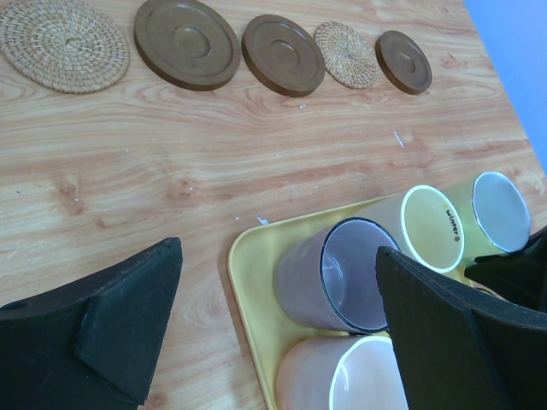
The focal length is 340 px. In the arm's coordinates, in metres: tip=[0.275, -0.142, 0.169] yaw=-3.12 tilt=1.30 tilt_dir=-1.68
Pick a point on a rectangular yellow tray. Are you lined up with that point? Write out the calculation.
Rectangular yellow tray: pixel (272, 333)
Going straight down, the gripper lands at: (196, 292)
Gap right in the image: about 0.071 m
Gap up in the image: about -0.030 m
Image right, in the arm's axes = (cos(yaw), sin(yaw)) = (cos(-3.12), sin(-3.12)) = (-1.000, -0.022)
Image up, in the arm's axes = (-sin(yaw), cos(yaw)) = (0.022, -1.000)
Move = gap right * image right + gap up * image up = 0.071 * (-1.000, -0.022) + (-0.030) * (0.022, -1.000) = (-0.072, 0.028) m
New position = tip + move = (0.275, -0.142) + (-0.072, 0.028) = (0.203, -0.114) m
Length of the move = sqrt((-0.072)^2 + 0.028^2) = 0.077 m
Lined up (within 0.02 m)? 0.077 >= 0.02, so no
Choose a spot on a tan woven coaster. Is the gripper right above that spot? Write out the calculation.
Tan woven coaster: pixel (350, 59)
Going straight down, the gripper lands at: (196, 292)
Gap right in the image: about 0.170 m
Gap up in the image: about 0.330 m
Image right, in the arm's axes = (cos(yaw), sin(yaw)) = (cos(-3.12), sin(-3.12)) = (-1.000, -0.022)
Image up, in the arm's axes = (-sin(yaw), cos(yaw)) = (0.022, -1.000)
Move = gap right * image right + gap up * image up = 0.170 * (-1.000, -0.022) + 0.330 * (0.022, -1.000) = (-0.163, -0.334) m
New position = tip + move = (0.275, -0.142) + (-0.163, -0.334) = (0.112, -0.476) m
Length of the move = sqrt((-0.163)^2 + (-0.334)^2) = 0.372 m
Lined up (within 0.02 m)? 0.372 >= 0.02, so no
